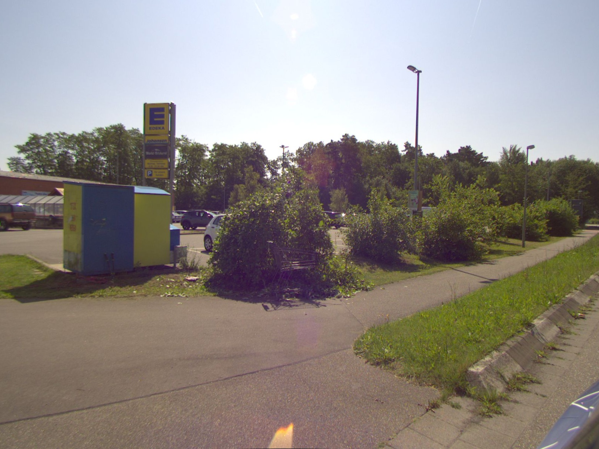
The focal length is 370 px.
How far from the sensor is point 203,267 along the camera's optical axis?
33.6ft

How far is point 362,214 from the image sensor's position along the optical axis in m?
16.1

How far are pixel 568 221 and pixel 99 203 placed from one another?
4757 cm

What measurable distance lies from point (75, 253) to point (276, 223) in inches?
187

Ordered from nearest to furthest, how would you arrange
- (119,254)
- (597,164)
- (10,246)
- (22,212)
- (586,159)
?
(119,254) → (10,246) → (22,212) → (597,164) → (586,159)

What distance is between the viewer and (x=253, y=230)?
8.36 m

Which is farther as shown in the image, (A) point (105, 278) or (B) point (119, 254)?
(B) point (119, 254)

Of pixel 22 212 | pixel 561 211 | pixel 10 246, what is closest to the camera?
pixel 10 246

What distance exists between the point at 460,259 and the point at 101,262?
14.3 meters

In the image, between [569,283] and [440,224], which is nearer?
[569,283]

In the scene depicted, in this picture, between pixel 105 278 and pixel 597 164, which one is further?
pixel 597 164

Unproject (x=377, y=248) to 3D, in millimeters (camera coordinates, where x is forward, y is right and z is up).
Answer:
(14333, 2963, -892)

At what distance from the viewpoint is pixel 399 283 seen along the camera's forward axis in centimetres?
970

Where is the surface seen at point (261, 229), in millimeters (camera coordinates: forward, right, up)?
(8451, -867, -114)

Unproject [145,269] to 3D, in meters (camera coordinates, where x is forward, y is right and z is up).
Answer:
(9.06, -3.81, -1.09)

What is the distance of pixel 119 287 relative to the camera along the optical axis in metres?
7.80

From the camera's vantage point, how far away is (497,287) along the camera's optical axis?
8.43 metres

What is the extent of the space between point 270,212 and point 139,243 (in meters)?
3.47

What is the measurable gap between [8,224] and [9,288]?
24.0 metres

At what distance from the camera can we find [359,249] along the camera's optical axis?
50.7ft

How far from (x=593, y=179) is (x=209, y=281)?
305 feet

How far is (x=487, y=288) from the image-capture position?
27.3ft

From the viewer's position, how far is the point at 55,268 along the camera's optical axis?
909cm
